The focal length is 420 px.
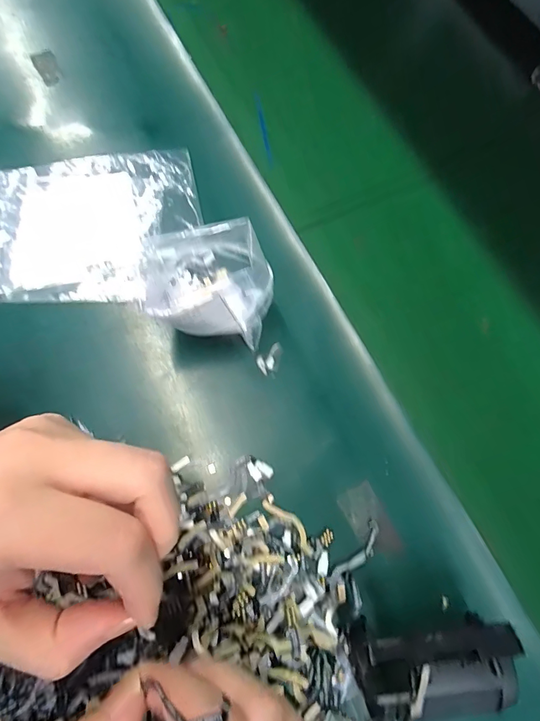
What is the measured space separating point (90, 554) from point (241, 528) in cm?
11.3

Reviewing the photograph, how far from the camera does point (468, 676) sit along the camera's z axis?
18.3 centimetres

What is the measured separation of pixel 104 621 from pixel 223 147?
11.71 inches

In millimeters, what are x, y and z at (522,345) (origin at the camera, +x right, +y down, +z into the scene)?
(333, -20, 549)

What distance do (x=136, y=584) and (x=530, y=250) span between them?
57.4cm

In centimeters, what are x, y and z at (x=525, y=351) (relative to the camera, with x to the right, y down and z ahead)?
(33.6, -1.2, 54.7)

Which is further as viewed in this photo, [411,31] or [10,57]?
[411,31]

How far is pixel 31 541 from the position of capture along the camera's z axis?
124mm

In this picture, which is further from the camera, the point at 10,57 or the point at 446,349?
the point at 446,349

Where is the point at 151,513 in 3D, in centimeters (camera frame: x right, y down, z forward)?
(-4.3, 5.5, 15.0)

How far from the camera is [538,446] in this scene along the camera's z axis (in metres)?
0.527

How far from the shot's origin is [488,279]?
1.827 feet

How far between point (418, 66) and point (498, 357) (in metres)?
0.464

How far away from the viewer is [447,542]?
0.235m

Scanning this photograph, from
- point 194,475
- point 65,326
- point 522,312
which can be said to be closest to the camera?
point 194,475

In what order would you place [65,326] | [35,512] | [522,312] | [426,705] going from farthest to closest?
[522,312], [65,326], [426,705], [35,512]

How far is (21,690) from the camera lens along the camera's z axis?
0.194m

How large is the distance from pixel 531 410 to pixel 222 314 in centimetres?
49.1

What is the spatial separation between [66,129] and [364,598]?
376 millimetres

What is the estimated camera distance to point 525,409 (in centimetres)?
54.5

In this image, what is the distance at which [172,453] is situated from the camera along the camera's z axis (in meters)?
0.245

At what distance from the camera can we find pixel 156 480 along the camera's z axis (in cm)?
14.8

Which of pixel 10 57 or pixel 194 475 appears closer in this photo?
pixel 194 475
